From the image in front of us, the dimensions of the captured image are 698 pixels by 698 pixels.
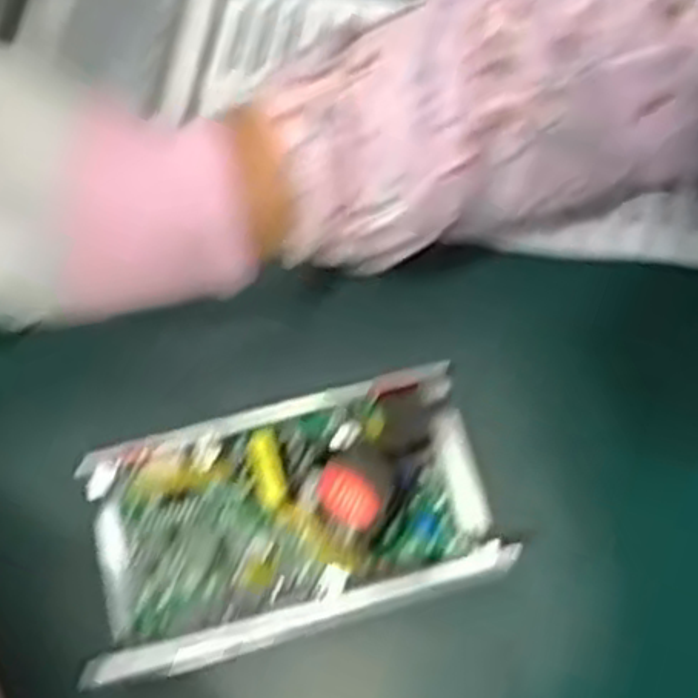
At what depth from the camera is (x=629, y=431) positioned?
0.406 m

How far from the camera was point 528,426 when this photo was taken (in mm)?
410

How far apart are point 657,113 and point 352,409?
0.139 metres

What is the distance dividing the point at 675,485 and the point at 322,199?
199mm

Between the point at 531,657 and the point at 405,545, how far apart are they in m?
0.054

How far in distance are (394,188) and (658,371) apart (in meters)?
0.157

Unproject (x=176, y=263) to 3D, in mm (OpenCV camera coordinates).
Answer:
(-51, -25, 302)

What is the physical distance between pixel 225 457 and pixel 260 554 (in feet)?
0.118

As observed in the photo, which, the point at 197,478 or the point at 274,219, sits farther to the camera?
the point at 197,478

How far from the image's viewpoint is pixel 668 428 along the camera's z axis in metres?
0.405

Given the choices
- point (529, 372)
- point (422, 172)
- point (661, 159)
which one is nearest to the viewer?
point (422, 172)

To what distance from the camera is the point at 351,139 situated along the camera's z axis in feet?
0.978

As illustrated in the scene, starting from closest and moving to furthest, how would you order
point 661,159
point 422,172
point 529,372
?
point 422,172
point 661,159
point 529,372

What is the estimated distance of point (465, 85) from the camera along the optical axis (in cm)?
29.8

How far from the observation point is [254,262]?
30.7 cm

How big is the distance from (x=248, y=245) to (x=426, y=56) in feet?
0.251

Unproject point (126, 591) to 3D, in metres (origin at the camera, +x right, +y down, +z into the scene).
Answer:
(-0.073, 0.080, 0.346)

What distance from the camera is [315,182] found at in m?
0.300

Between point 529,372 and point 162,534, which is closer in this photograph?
point 162,534

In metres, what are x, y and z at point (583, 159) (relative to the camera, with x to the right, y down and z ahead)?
(0.072, -0.059, 0.316)

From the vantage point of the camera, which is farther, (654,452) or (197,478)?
(654,452)

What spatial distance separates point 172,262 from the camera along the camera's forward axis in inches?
11.87

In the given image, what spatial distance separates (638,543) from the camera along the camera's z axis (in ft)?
1.341
